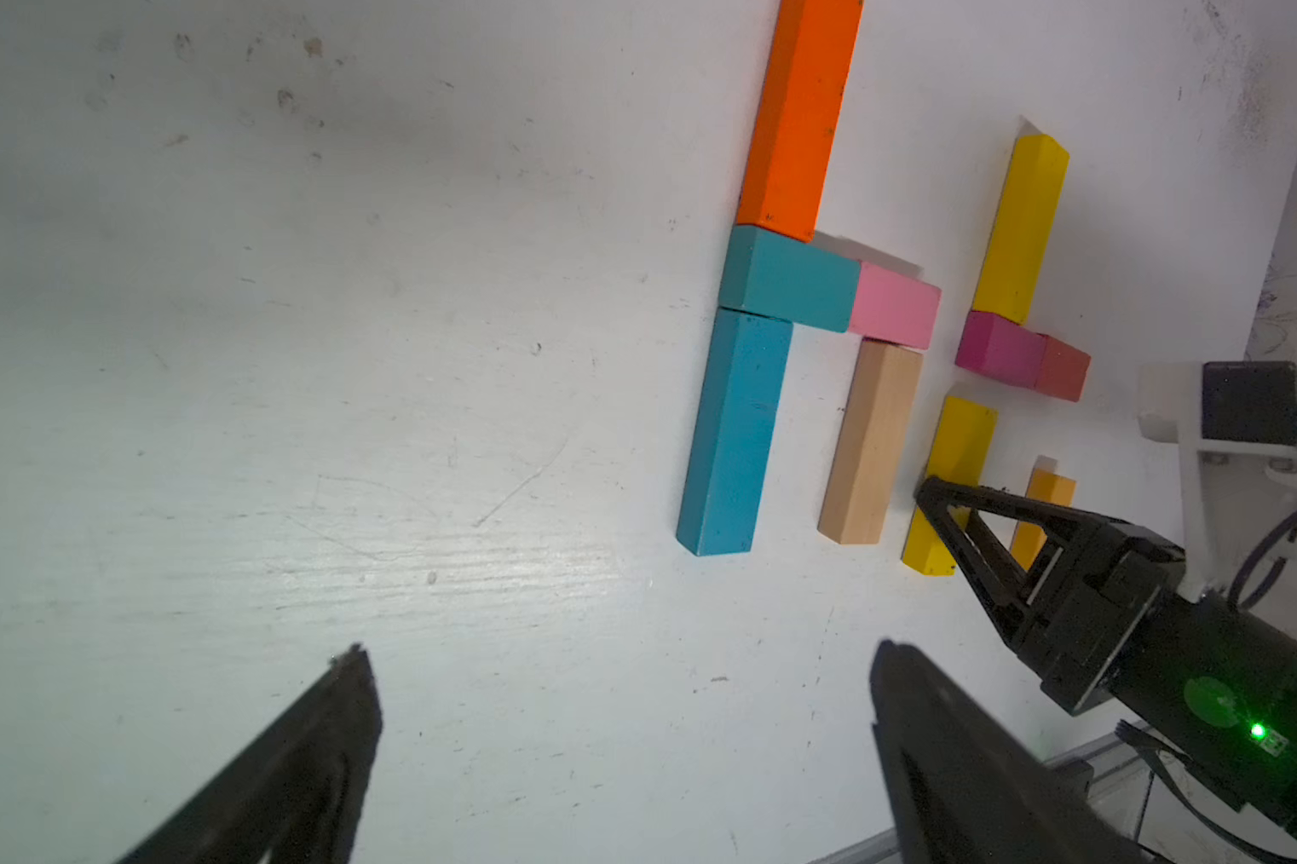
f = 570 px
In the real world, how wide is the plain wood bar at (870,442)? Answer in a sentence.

The width across the plain wood bar at (870,442) works out to 3.2 cm.

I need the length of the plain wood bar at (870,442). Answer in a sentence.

Lengthwise, the plain wood bar at (870,442) comes in at around 8.9 cm.

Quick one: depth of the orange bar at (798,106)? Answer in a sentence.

Seen from the camera, the orange bar at (798,106) lies at a depth of 21.1 cm.

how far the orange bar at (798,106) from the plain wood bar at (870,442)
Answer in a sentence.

In the real scene, the orange bar at (798,106) and the plain wood bar at (870,442) are separated by 14.3 cm, point to point.

